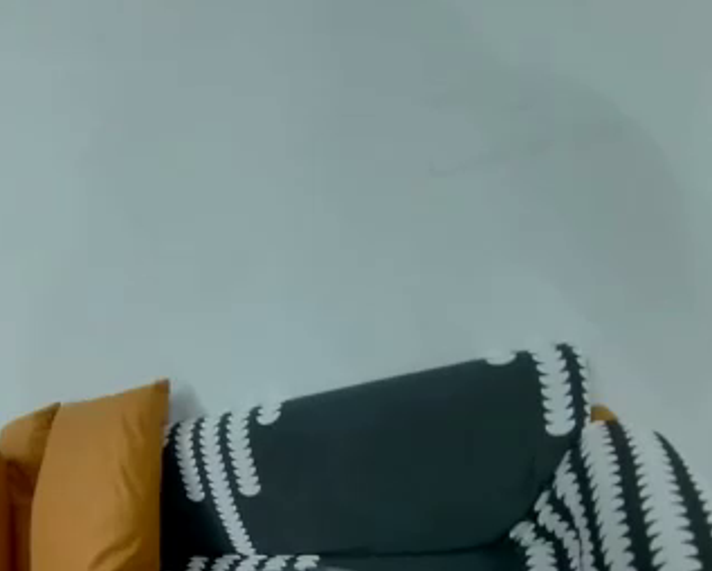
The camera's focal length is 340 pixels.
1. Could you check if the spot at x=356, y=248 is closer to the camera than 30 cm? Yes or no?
No.
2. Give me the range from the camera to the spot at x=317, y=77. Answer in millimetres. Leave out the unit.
505
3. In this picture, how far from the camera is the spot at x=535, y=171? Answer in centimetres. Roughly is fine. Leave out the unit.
49
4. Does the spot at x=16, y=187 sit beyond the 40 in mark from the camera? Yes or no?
No.
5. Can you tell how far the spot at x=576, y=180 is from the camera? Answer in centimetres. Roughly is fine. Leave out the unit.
48
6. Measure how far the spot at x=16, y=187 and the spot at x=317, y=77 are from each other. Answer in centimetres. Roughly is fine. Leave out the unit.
70
